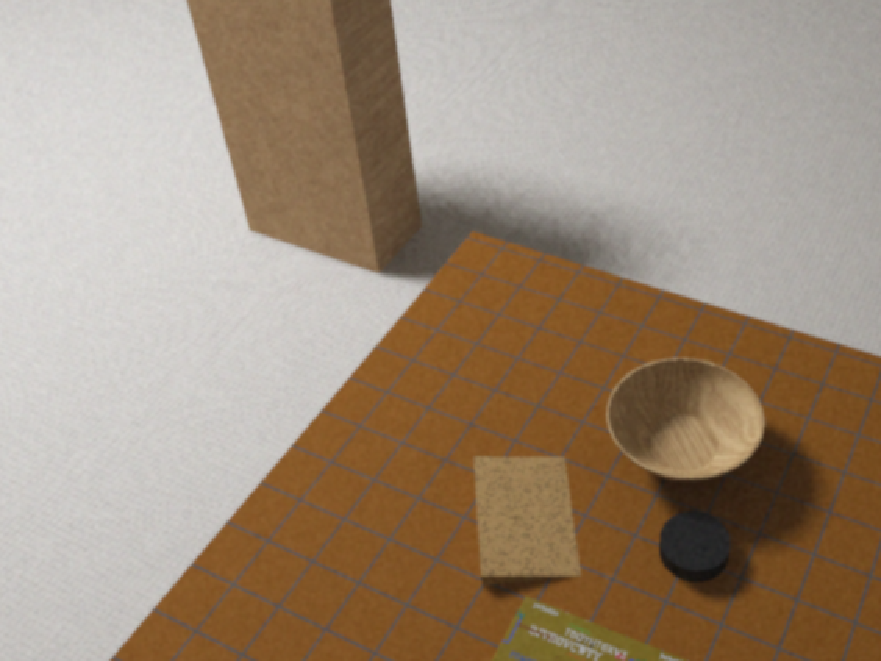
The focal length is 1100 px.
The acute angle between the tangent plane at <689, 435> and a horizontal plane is 0 deg.
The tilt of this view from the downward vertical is 45 deg.
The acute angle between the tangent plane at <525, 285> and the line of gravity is 90 deg.
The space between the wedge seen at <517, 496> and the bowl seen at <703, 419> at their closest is 5.3 centimeters.
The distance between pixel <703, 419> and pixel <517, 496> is 18.2 centimeters.
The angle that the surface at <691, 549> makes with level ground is 0 deg.
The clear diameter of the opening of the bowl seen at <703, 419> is 12.9 centimeters.
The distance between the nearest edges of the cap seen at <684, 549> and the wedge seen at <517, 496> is 6.5 centimeters.
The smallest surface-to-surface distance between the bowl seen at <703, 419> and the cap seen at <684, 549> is 2.4 centimeters.
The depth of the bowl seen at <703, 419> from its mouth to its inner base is 3.6 centimeters.
